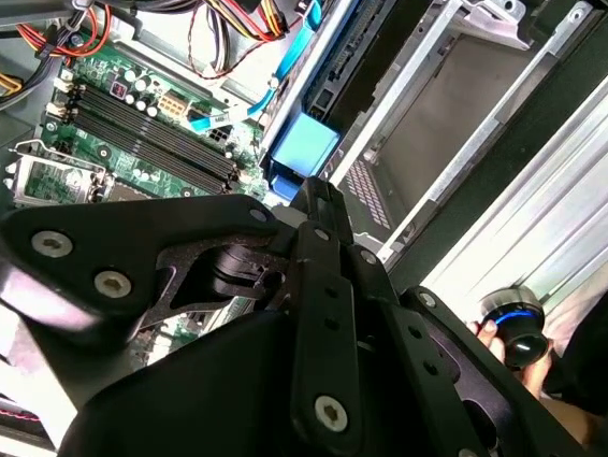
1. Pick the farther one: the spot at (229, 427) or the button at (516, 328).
The button at (516, 328).
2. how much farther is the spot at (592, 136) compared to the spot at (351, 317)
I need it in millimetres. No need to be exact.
280 mm.
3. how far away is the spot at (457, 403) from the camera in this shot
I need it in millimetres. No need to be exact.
80 mm.
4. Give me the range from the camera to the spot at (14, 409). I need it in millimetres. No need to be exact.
283 mm.
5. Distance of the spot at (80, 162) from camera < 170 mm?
No.
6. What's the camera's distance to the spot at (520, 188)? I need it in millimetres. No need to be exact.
393 mm.
